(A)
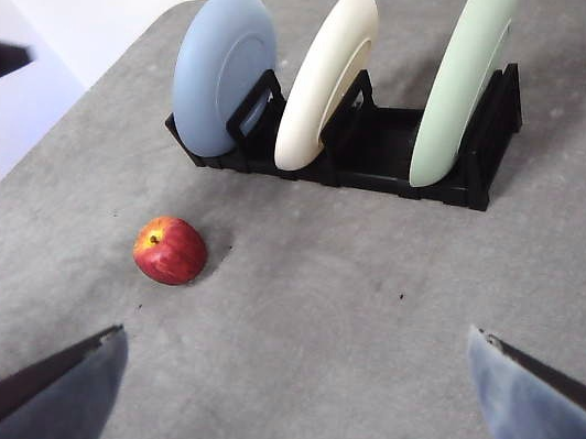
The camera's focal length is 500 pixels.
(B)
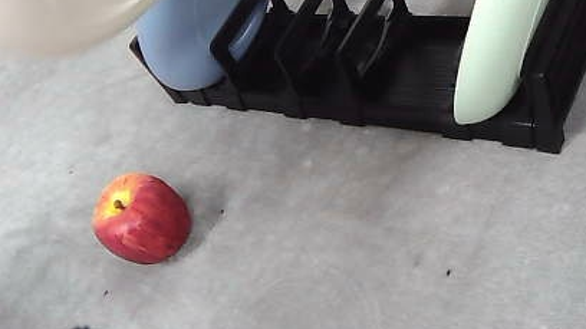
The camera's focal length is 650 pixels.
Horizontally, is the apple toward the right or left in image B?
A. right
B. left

B.

